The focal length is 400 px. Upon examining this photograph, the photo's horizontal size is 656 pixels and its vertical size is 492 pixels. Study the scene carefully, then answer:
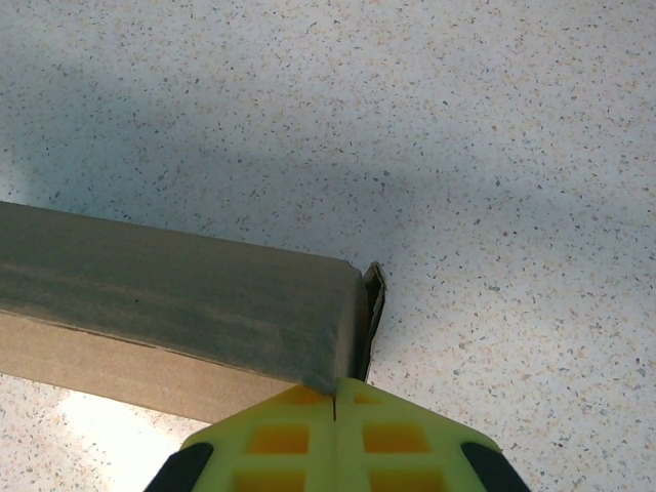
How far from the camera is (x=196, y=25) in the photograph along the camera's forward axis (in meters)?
0.329

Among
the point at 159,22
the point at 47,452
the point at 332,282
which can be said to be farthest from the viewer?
the point at 159,22

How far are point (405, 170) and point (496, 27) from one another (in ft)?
0.443

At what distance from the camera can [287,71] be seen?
31.3 cm

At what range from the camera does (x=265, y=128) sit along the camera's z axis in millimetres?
306

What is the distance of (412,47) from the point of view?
0.306m

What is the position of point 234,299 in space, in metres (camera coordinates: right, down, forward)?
(-0.023, 0.012, 0.096)

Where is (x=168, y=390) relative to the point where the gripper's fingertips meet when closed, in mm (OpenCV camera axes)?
(-46, 4, 18)

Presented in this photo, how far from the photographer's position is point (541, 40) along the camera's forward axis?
297mm

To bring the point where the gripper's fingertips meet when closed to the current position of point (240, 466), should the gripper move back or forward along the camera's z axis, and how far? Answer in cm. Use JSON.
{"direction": "back", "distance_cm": 3.4}

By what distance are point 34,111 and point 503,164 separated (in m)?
0.375

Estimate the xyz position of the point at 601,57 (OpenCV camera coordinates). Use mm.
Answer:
(199, -141, 290)

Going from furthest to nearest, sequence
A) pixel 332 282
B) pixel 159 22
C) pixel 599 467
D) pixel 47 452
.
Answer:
pixel 159 22
pixel 47 452
pixel 599 467
pixel 332 282

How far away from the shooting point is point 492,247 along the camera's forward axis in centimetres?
27.3

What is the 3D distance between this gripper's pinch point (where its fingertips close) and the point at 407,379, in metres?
0.183

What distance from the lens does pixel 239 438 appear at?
66 mm

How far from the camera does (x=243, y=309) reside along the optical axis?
0.307ft

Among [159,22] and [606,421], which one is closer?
[606,421]

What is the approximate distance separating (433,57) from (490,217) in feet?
0.429

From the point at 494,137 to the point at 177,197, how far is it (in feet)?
0.778

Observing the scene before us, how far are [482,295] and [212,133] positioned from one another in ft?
0.757

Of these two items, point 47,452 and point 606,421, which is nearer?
point 606,421

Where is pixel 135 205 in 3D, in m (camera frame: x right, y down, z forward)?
(-0.148, -0.034, 0.304)

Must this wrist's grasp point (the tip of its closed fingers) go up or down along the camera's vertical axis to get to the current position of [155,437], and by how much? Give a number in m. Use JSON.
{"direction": "down", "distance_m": 0.092}

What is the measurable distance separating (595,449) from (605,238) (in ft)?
0.440

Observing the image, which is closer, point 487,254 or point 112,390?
point 112,390

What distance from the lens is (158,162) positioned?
30.9cm
